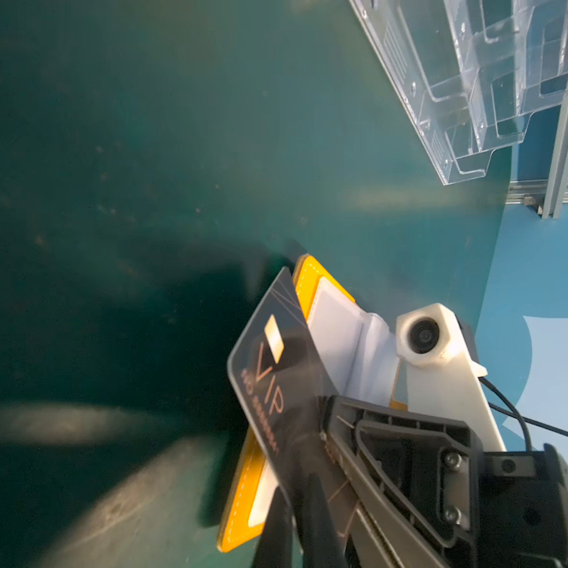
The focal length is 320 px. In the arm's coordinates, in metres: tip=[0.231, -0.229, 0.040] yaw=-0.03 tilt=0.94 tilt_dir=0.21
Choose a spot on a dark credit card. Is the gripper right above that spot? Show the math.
Dark credit card: pixel (284, 387)
Spot straight below the gripper: (219, 455)
Gap right in the image ≈ 0.011 m
Gap up in the image ≈ 0.026 m
Image right, in the arm's axes = (cos(yaw), sin(yaw)) = (cos(-0.03), sin(-0.03)) = (1.000, -0.030)
Image up, in the arm's axes = (-sin(yaw), cos(yaw)) = (0.030, 1.000)
Move = gap right × image right + gap up × image up = 0.011 × (1.000, -0.030) + 0.026 × (0.030, 1.000) = (0.012, 0.026) m
Target = tip + move = (0.231, -0.229) + (0.012, 0.026) = (0.243, -0.203) m
Length of the move = √(0.012² + 0.026²) = 0.029 m
Lined up (within 0.02 m)? 0.029 ≥ 0.02, so no
